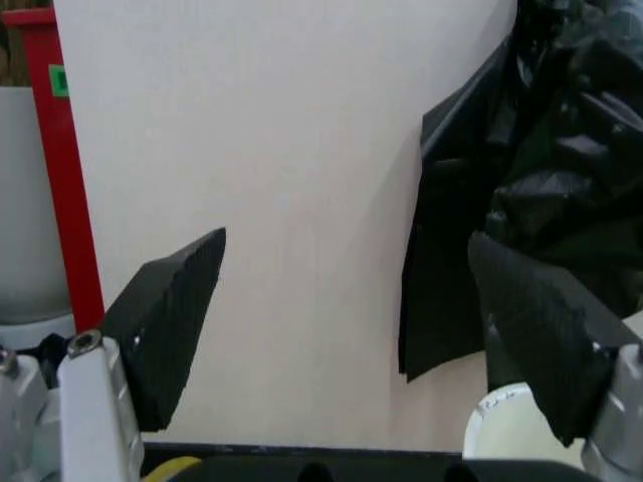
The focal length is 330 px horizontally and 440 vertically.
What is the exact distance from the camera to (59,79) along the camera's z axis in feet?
1.821

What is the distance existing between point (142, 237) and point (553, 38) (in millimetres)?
582

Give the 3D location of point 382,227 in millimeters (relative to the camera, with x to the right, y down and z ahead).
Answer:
(88, -19, 478)

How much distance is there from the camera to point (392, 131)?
443 mm

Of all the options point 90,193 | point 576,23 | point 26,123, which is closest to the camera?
point 576,23

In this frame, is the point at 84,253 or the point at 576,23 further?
the point at 84,253

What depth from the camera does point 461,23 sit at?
0.409 metres

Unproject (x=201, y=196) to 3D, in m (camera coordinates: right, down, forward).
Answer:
(-0.176, -0.053, 0.469)

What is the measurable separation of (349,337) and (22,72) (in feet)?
2.671

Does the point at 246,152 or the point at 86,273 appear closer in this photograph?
the point at 246,152

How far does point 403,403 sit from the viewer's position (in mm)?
558

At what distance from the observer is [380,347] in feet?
1.736

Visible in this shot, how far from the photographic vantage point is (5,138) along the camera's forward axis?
24.53 inches

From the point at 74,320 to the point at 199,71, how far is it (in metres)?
0.549

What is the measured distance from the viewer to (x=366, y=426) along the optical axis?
1.866 feet

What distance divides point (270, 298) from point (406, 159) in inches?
10.11

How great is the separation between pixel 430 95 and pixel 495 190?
127 mm

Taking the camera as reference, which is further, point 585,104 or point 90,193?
point 90,193

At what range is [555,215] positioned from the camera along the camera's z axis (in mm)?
401

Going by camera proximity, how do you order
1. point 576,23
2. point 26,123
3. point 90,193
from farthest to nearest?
1. point 26,123
2. point 90,193
3. point 576,23

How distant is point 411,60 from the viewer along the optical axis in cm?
42.1

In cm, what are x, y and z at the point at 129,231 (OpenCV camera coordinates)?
(-29.2, -1.5, 48.4)

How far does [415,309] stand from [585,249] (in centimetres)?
22.2
